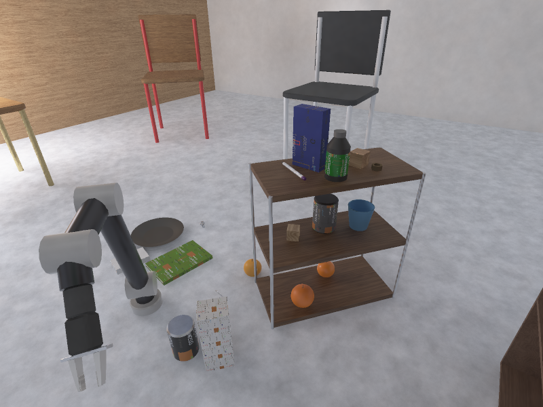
> From where this photo was taken, how far away is the cup near (360, 218)?
(1) 1.826 meters
(2) 0.519 meters
(3) 0.974 meters
(4) 0.277 meters
3
> Which of these two is further from the camera: the box near (310, 136), the surface at (368, 297)?
(1) the box near (310, 136)
(2) the surface at (368, 297)
2
> Next, the distance between the bottle near (337, 157) and the cup near (360, 218).
(1) 2.572 meters
(2) 0.273 meters
(3) 1.218 meters
(4) 0.577 meters
2
